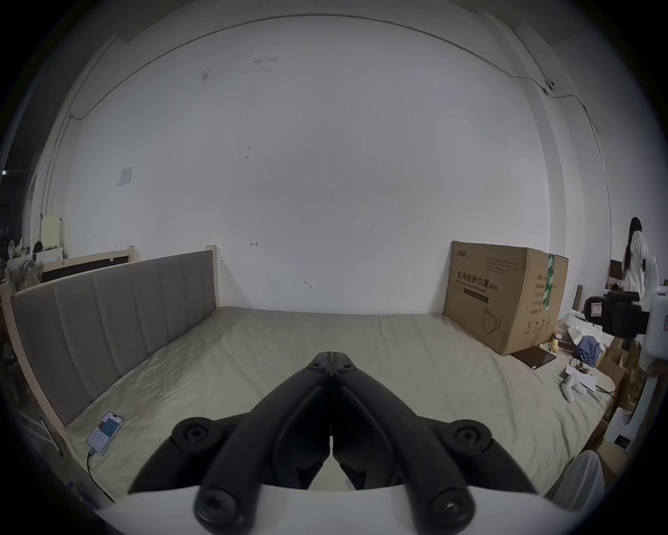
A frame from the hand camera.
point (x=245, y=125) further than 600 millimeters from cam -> Yes
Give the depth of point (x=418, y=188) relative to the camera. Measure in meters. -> 1.102 meters
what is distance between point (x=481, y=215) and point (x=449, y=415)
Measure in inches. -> 51.9 inches
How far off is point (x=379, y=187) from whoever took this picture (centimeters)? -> 109.5 centimeters
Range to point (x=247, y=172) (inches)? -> 41.0 inches
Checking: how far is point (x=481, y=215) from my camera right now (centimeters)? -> 114.0 centimeters
